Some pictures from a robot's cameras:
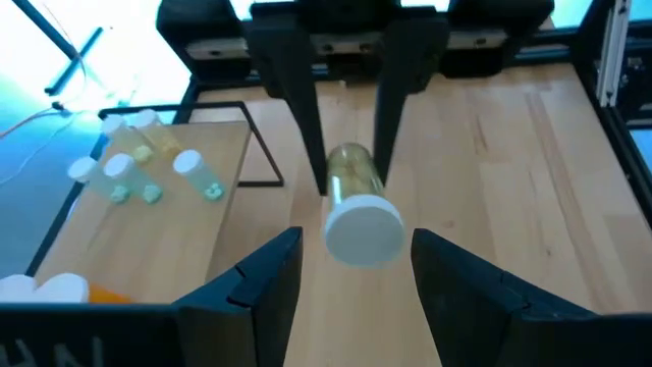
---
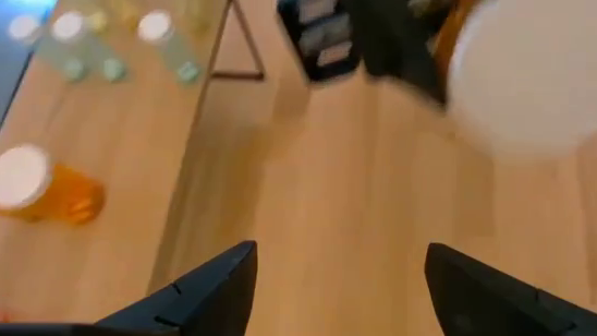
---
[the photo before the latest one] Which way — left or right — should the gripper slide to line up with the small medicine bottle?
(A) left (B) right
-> A
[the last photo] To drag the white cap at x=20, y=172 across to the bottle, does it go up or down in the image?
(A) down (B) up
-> B
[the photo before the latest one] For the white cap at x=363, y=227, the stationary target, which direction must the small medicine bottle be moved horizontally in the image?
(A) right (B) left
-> A
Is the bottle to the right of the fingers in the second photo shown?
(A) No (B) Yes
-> A
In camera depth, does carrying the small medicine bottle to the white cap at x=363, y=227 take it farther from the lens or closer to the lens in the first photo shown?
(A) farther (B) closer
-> B
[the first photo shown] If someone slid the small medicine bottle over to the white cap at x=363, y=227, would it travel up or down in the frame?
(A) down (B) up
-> A
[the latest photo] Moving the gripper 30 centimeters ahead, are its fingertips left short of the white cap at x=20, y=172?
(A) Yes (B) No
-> B
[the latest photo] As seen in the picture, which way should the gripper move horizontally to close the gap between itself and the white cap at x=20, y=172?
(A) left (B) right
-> A
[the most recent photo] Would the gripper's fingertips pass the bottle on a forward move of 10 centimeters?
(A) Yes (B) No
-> B
